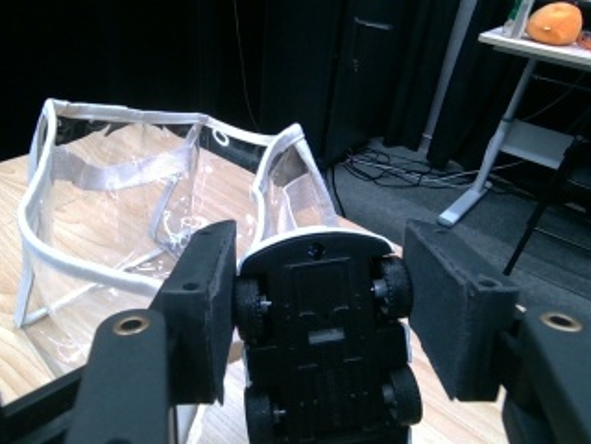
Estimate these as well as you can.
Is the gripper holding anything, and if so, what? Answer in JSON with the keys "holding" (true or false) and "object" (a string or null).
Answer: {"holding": true, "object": "toy car"}
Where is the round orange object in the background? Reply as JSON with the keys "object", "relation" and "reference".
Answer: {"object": "round orange object", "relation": "on", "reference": "white table"}
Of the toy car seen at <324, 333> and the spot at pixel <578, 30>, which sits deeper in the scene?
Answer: the spot at pixel <578, 30>
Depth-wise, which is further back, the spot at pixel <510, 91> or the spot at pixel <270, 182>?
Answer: the spot at pixel <510, 91>
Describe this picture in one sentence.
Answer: A black robot gripper holds a toy car with its underside facing the camera, near a clear plastic bag with white edging on a wooden surface, with dark curtains, cables and a white table in the background.
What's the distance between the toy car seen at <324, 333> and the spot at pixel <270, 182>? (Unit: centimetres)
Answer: 17.0 cm
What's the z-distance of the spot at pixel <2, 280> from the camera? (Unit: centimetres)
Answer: 38.8 cm
